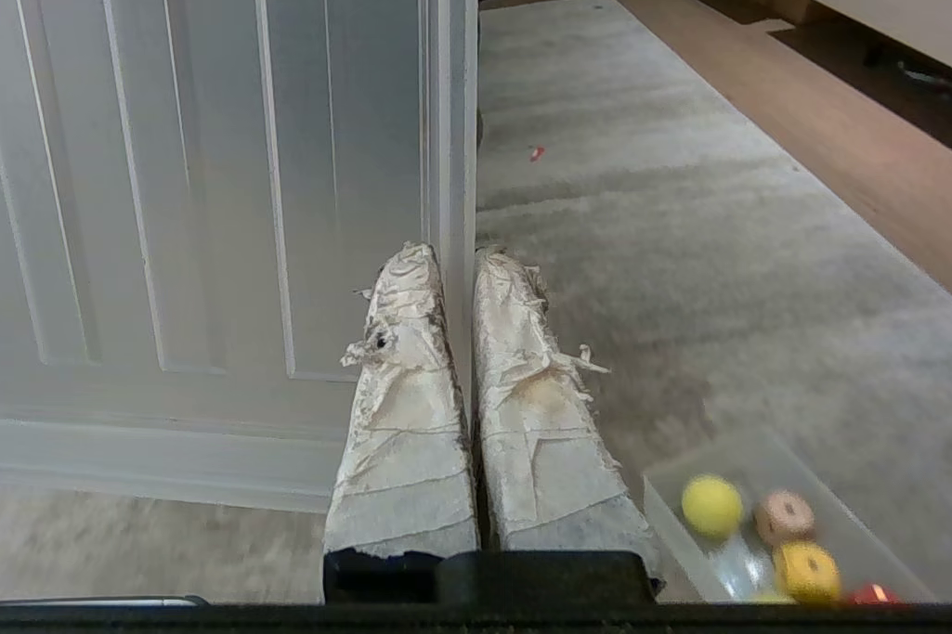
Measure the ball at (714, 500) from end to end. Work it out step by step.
Physical span ≈ 7.2 cm
Opposite edges: (698, 534), (725, 480)
Span in pixels = √((725 - 698)² + (534 - 480)²) = 60 px
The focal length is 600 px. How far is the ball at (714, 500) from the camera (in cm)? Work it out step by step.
Depth = focal length · physical span / span in pixels = 600 · 7.2 / 60 = 72.0 cm
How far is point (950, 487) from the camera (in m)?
0.719
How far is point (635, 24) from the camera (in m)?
1.906
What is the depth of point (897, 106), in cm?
138.4
